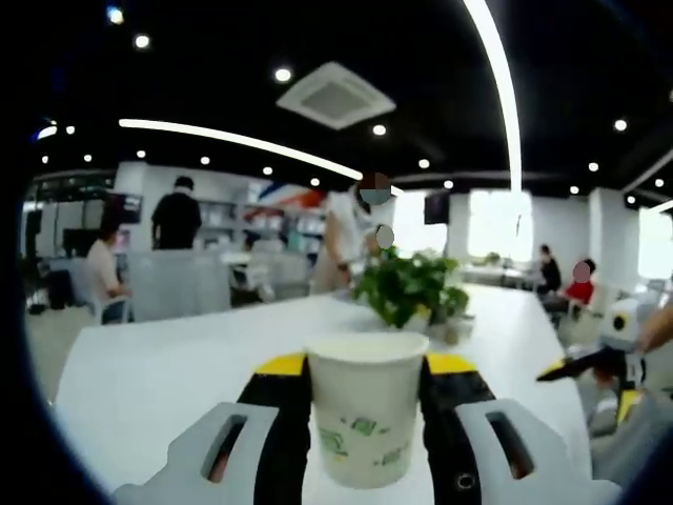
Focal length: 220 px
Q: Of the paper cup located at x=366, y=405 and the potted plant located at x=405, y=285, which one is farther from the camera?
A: The potted plant.
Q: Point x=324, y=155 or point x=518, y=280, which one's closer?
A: That would be point x=518, y=280.
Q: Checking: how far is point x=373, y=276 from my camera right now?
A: Depth: 0.7 m.
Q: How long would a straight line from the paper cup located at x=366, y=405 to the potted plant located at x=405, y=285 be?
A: Around 0.5 m, point to point.
